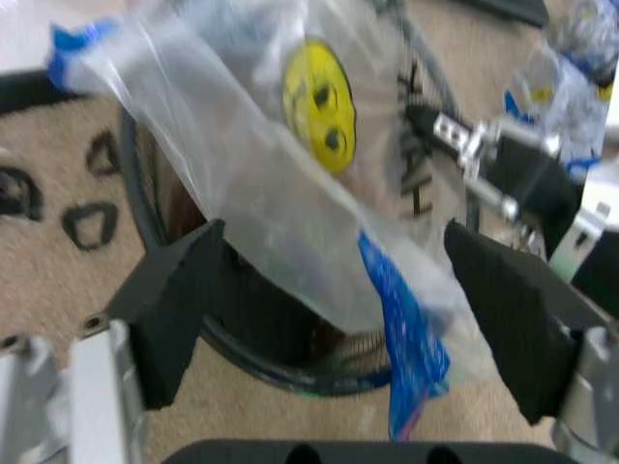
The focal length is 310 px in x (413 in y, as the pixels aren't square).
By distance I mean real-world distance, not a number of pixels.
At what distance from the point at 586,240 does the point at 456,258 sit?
10.2cm

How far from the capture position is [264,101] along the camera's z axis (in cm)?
22.2

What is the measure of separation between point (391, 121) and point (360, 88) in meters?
0.035

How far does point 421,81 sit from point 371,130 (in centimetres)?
4.9

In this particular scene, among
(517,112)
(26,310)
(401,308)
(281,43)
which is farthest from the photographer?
(517,112)

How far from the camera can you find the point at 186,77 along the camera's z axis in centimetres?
18.1

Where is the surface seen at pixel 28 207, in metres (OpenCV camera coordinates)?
(-0.369, -0.024, 0.412)

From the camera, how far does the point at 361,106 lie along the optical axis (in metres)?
0.259

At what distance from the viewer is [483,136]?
20.7cm

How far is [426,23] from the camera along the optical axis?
0.899 meters

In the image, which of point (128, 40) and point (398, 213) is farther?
point (398, 213)

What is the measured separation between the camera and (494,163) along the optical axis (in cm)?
19.4

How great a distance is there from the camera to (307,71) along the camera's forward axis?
9.23 inches

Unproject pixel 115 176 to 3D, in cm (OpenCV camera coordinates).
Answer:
(-28.6, -6.2, 46.6)

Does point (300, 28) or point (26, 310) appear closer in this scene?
point (300, 28)

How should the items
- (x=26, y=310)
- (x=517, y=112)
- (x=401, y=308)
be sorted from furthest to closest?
(x=517, y=112), (x=26, y=310), (x=401, y=308)

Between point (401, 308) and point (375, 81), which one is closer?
point (401, 308)

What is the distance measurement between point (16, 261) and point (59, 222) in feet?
0.184

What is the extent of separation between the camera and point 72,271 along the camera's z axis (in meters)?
0.411

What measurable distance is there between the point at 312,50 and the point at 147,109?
0.120m

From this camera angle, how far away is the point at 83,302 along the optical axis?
1.332 feet

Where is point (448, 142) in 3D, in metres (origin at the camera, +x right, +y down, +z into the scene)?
(0.104, -0.049, 0.232)

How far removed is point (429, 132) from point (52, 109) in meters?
0.519
